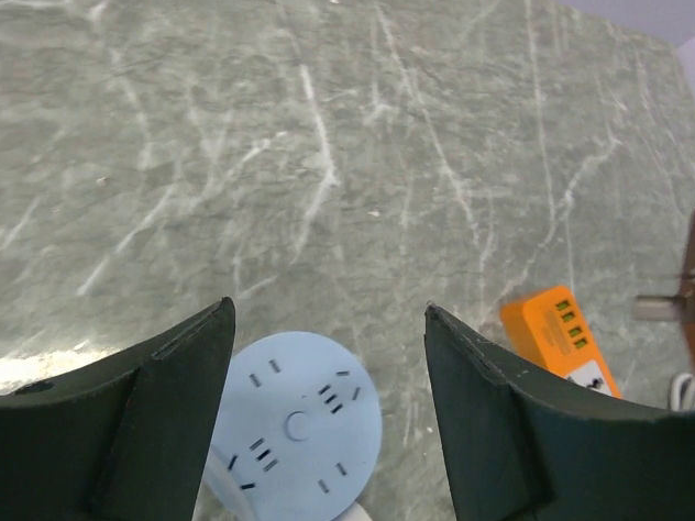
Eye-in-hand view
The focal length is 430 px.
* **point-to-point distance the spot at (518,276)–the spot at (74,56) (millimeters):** 360
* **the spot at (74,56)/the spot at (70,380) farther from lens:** spot at (74,56)
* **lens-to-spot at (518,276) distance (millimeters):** 370
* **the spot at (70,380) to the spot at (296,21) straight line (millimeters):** 340
